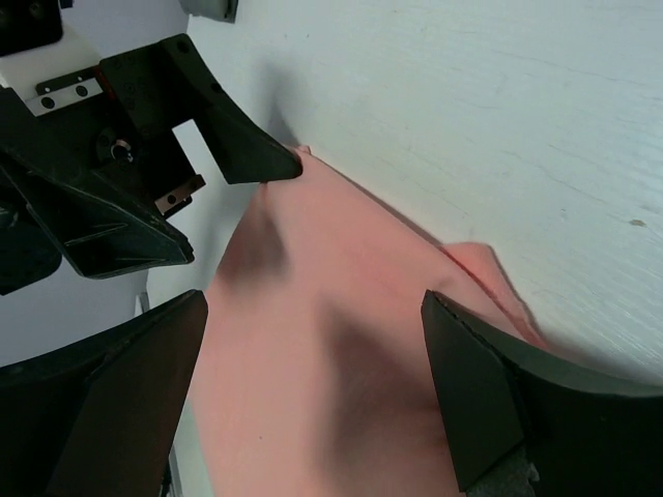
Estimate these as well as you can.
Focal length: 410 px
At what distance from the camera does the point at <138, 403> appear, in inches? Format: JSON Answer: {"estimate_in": 3.8}
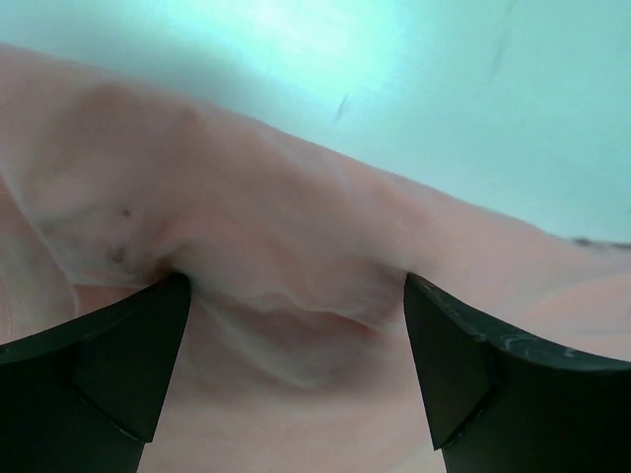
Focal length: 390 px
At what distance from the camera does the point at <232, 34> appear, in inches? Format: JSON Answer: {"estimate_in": 4.8}
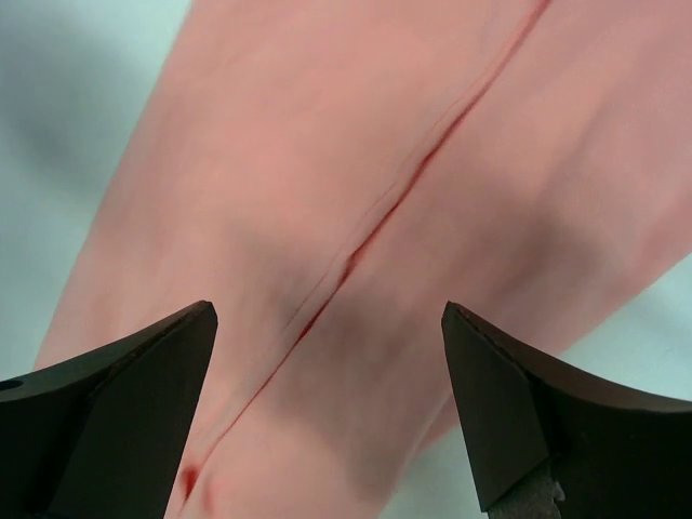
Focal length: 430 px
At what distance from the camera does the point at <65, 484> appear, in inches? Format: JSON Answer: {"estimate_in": 2.8}
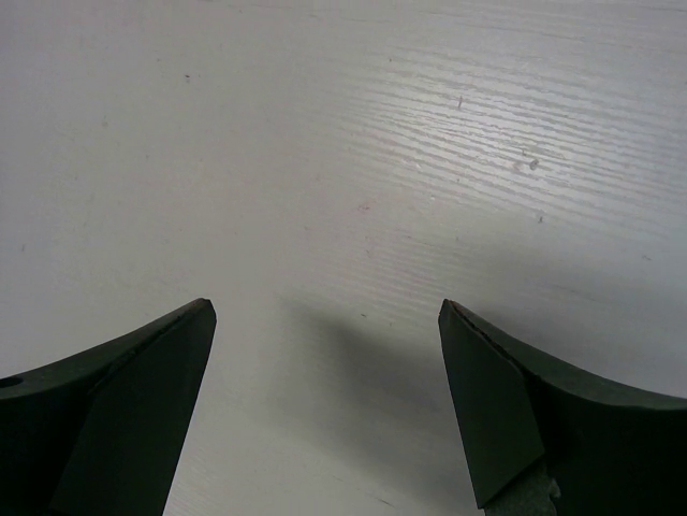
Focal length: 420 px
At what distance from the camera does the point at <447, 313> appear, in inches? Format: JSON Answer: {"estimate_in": 5.6}
